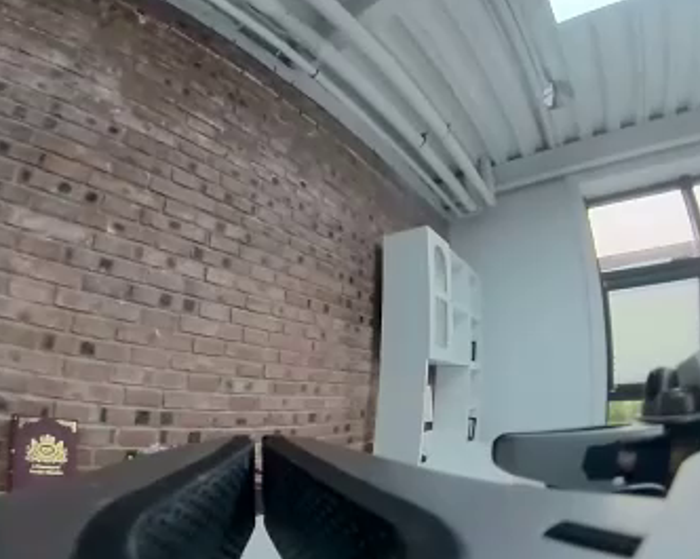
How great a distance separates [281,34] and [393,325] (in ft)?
4.945

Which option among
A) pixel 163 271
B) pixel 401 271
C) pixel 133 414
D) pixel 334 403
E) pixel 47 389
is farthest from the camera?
pixel 401 271

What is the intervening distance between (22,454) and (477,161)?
3271mm

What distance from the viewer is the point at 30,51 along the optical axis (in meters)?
0.504

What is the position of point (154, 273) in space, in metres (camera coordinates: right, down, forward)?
(-0.565, -0.017, 0.810)

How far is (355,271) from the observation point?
165.7 cm

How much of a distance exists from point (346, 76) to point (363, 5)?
0.369 m

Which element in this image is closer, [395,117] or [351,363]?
[351,363]

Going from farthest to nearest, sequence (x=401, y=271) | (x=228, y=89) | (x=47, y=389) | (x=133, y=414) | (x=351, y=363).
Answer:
(x=401, y=271) → (x=351, y=363) → (x=228, y=89) → (x=133, y=414) → (x=47, y=389)

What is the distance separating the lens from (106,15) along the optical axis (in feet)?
2.331

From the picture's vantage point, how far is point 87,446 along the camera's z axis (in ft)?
1.906

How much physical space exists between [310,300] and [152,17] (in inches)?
53.54

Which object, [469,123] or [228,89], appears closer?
[228,89]

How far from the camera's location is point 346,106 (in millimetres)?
1636

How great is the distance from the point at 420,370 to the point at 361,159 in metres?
1.240

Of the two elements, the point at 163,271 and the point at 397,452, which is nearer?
the point at 163,271

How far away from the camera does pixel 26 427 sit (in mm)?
432

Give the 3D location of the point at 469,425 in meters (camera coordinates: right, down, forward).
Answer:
(0.782, 0.900, 1.970)

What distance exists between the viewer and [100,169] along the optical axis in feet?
2.275

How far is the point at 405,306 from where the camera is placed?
5.332 ft

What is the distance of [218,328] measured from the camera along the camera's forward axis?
968 millimetres

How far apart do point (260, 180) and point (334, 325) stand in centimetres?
71.8

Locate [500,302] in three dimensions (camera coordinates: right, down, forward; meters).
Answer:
(1.191, 0.180, 2.545)
